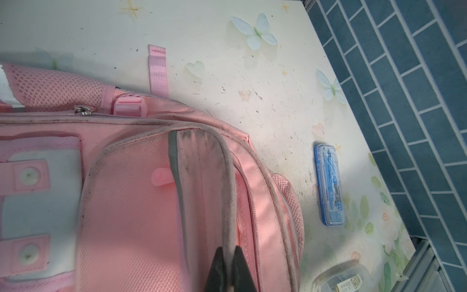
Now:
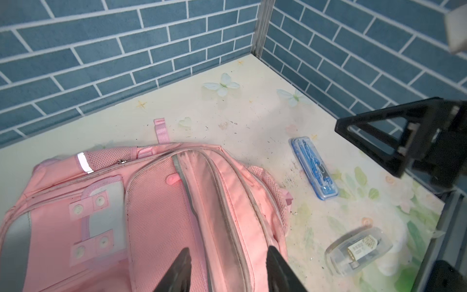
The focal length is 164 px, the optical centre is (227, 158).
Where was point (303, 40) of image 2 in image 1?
[374, 15]
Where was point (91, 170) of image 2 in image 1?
[19, 104]
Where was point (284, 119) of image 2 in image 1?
[314, 114]
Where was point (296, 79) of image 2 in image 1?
[337, 64]
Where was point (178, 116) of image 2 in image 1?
[187, 56]
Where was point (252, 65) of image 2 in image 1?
[298, 19]
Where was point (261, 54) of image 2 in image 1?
[310, 8]
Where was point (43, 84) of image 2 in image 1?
out of view
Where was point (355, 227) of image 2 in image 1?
[345, 259]
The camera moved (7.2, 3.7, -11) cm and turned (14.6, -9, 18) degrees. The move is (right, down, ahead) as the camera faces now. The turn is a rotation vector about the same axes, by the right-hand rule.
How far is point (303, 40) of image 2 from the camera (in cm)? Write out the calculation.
Same point in image 1: (374, 15)
Lens distortion: small, but non-square pixels can throw off triangulation
Depth by eye ~ 53.6 cm
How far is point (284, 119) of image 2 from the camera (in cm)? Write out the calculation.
Same point in image 1: (314, 114)
Lens distortion: small
Without the rotation = (314, 114) rotated by (-14.6, 9, -18) degrees = (331, 125)
Disparity in x = 331 - 284 = 47 px
Pixels from centre = 331 - 227 = 104 px
Depth = (focal length * move right - pixels from centre * move ahead) / disparity = (164 * 7.2 - 104 * (-11)) / 47 = (1180.8 - (-1144)) / 47 = 2324.8 / 47 = 49.5 cm
